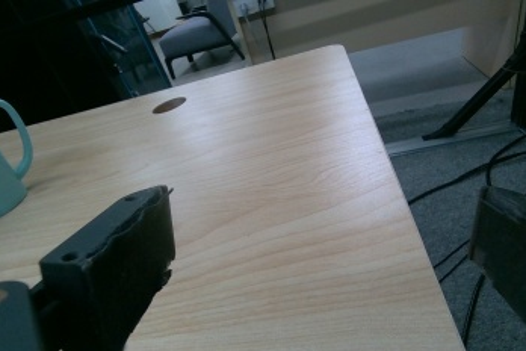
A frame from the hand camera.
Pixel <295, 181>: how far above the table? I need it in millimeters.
roughly 0 mm
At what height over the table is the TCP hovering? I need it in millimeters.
roughly 63 mm
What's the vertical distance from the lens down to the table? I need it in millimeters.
roughly 134 mm
